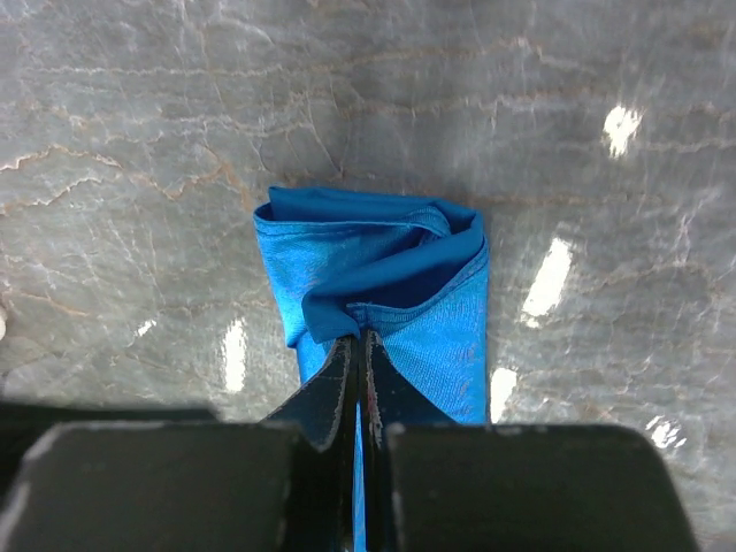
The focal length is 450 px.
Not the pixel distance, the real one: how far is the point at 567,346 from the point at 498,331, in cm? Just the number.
2.7

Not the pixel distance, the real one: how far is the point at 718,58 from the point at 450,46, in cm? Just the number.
7.0

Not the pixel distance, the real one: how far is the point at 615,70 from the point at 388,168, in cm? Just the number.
7.5

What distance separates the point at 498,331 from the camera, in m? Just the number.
0.182

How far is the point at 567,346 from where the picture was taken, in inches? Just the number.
6.9

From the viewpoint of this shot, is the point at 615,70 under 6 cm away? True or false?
false

